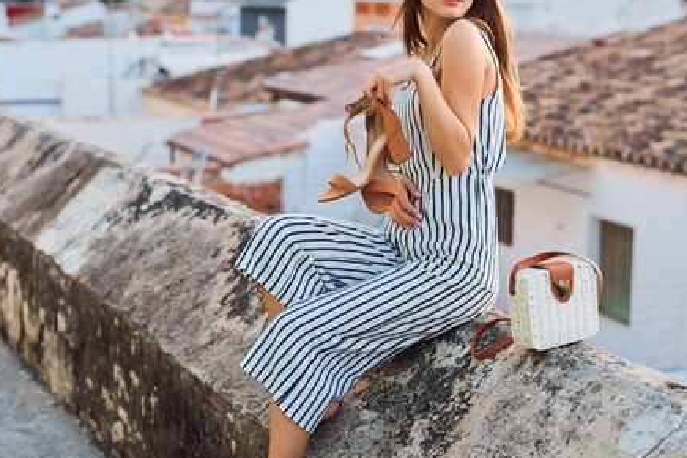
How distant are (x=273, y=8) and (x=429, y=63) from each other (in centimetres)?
3472

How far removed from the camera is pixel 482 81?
2.50 m

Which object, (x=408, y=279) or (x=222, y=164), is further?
(x=222, y=164)

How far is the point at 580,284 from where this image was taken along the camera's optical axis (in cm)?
234

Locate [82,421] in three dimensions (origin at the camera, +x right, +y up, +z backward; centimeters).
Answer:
(-79, -58, -360)

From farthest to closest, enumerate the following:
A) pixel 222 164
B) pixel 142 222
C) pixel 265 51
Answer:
1. pixel 265 51
2. pixel 222 164
3. pixel 142 222

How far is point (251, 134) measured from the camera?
581 inches

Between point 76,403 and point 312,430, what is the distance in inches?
58.1

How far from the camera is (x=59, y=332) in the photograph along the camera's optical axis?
3771 mm

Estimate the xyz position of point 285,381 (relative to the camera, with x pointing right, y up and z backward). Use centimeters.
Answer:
(-12, -31, -241)

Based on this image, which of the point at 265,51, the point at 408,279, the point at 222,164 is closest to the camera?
the point at 408,279

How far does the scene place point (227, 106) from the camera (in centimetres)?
1952

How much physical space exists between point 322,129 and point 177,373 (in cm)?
1183

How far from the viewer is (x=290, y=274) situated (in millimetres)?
2635

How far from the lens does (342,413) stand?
252cm

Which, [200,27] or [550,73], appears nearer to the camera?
[550,73]

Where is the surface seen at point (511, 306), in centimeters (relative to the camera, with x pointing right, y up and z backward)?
(32, -15, -223)

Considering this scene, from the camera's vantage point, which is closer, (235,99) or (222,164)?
(222,164)

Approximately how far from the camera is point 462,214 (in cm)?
255

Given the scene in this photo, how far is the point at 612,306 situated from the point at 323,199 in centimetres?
1076

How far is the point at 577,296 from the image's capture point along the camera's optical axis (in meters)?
2.32

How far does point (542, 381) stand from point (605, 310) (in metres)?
11.1

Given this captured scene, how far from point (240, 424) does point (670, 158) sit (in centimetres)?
929
